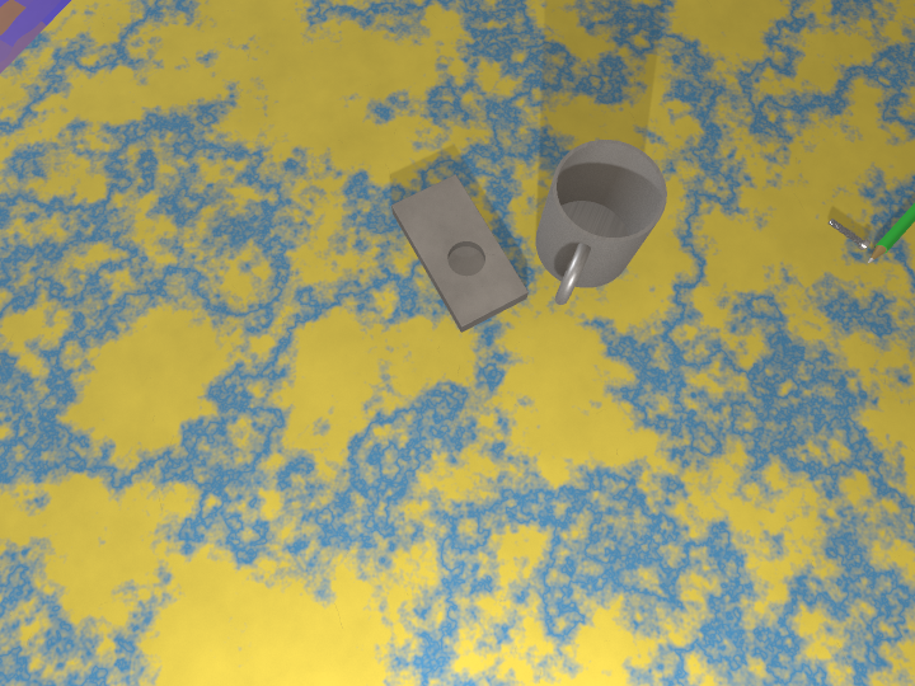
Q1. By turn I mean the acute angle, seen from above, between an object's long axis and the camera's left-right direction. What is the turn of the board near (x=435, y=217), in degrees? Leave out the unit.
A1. 61

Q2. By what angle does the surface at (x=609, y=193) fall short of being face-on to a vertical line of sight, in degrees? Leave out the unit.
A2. 90

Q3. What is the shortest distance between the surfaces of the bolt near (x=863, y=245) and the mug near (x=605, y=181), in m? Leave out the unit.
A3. 0.172

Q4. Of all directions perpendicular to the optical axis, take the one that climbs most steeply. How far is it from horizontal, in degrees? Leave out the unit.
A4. 16

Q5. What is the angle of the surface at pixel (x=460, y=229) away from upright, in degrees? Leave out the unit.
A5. 90

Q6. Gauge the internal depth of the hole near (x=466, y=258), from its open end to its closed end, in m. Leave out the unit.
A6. 0.010

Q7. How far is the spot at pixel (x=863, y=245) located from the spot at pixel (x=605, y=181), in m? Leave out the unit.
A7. 0.232

